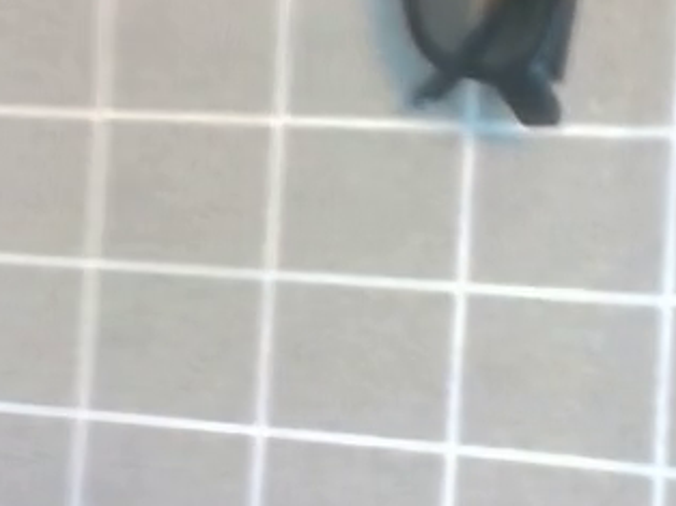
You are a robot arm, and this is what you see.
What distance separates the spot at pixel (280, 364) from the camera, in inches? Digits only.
13.3
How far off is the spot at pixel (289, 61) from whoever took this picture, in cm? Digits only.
34.2
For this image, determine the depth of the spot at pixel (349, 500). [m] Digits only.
0.331
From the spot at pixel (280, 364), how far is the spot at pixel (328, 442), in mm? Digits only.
23
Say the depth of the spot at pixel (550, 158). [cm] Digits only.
32.6
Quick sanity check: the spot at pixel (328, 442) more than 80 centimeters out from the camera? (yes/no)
No.
